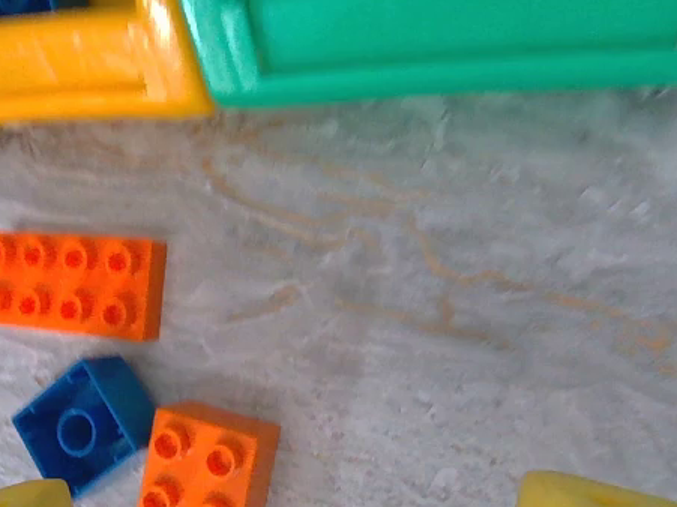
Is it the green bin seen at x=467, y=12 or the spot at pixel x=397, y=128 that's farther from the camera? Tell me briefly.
That would be the spot at pixel x=397, y=128.
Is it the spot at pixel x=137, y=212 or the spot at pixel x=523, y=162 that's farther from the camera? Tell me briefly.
That would be the spot at pixel x=137, y=212.
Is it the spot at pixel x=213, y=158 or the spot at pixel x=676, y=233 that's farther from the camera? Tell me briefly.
That would be the spot at pixel x=213, y=158.
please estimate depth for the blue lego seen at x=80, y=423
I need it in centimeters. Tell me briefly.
Its depth is about 16.4cm.
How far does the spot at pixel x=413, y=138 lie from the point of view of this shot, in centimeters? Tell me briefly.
I'd say 17.0cm.
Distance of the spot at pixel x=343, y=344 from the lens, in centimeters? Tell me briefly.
16.8cm or so.
